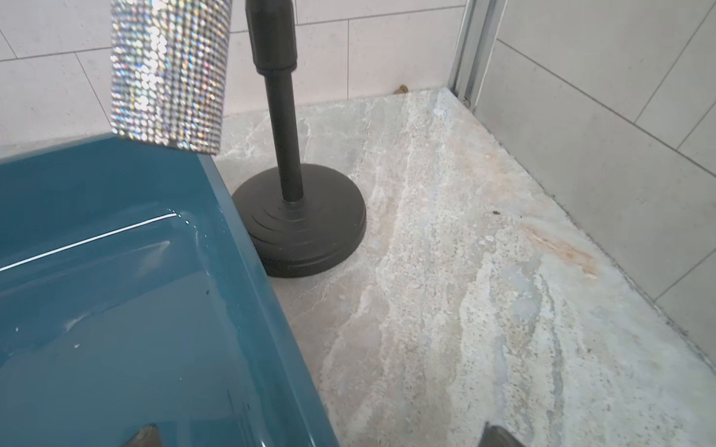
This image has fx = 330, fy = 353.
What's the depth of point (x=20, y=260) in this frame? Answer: 21.2 cm
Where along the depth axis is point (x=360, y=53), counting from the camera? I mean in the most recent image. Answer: 42.1 cm
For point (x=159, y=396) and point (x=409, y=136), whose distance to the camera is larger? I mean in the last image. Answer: point (x=409, y=136)
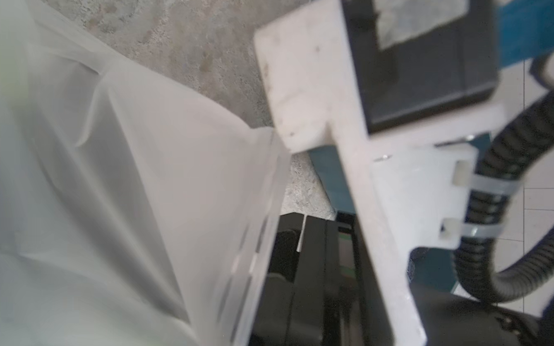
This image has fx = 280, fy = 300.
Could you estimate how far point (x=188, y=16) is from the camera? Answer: 22.6 cm
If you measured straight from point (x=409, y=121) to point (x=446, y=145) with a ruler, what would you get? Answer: 1.6 cm
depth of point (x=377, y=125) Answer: 7.1 cm
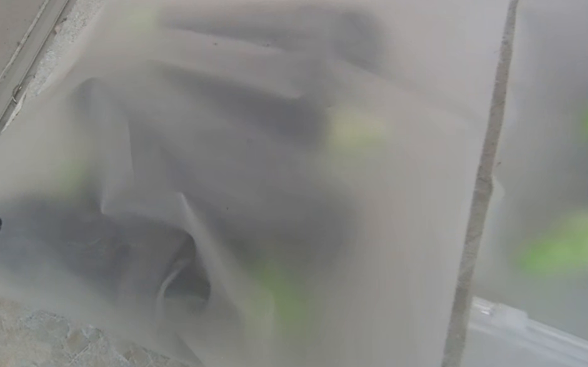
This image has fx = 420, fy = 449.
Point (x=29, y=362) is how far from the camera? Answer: 18.5 cm
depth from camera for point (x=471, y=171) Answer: 20.8 cm
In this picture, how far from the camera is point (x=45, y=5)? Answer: 31.6 cm
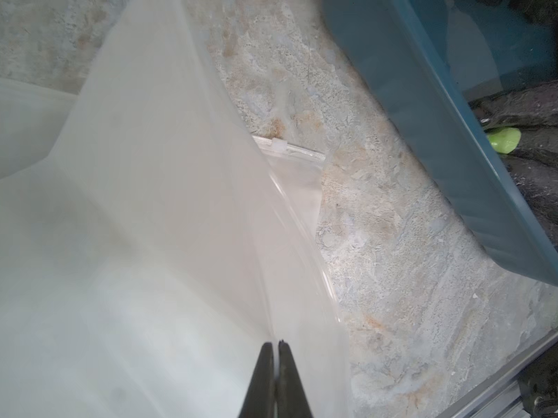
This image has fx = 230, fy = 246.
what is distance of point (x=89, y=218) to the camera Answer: 14.1 cm
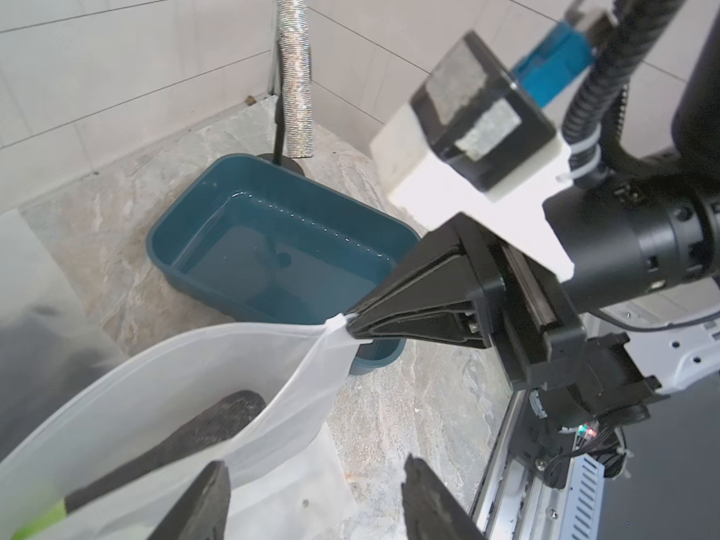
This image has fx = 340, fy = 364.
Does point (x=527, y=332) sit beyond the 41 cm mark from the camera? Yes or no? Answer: no
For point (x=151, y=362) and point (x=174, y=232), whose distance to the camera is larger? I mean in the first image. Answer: point (x=174, y=232)
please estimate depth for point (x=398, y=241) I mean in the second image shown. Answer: 7.8 cm
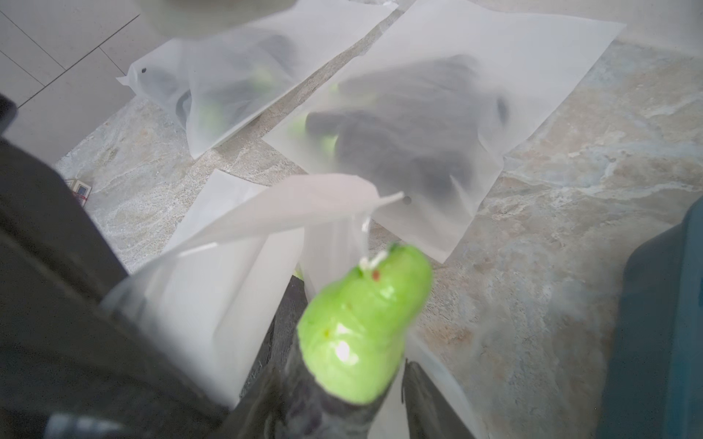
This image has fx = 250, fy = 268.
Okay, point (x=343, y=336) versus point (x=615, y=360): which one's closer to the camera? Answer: point (x=343, y=336)
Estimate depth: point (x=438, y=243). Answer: 23.5 cm
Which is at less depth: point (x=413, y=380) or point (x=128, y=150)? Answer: point (x=413, y=380)
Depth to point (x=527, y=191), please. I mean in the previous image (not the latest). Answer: 11.6 cm
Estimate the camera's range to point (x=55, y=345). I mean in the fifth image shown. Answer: 35.3 cm
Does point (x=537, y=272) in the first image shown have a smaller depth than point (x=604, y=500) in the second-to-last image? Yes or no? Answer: yes
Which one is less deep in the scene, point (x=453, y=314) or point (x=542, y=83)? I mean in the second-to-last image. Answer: point (x=542, y=83)
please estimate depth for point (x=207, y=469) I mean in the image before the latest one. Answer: 8.4 cm
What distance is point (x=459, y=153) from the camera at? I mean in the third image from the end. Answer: 16.0 cm
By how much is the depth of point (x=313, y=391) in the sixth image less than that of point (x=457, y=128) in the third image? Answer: 14.6 cm
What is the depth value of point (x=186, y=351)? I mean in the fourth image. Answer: 15.2 cm
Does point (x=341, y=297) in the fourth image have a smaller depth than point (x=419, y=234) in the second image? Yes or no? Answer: no
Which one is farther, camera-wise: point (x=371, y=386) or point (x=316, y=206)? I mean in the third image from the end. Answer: point (x=371, y=386)
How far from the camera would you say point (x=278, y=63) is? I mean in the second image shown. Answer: 6.9 cm
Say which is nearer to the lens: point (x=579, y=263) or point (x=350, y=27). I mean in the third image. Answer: point (x=579, y=263)
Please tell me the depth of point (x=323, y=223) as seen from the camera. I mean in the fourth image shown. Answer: 19.1 cm
